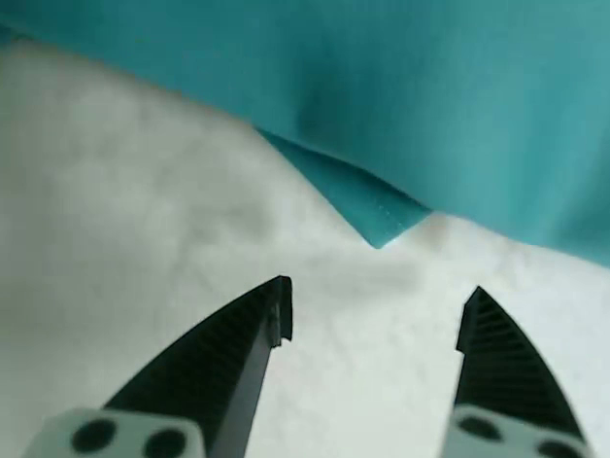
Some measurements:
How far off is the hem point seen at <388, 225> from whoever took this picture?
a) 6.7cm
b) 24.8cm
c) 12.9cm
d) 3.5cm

c)

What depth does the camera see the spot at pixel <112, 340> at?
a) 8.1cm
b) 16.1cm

b)

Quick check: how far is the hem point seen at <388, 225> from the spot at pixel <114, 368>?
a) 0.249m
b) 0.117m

b)

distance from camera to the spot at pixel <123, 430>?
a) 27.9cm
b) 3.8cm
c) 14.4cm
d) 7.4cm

d)

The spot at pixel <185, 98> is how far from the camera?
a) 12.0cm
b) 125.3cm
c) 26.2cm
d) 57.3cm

a)

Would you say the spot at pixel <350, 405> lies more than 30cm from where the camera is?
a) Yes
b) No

b)

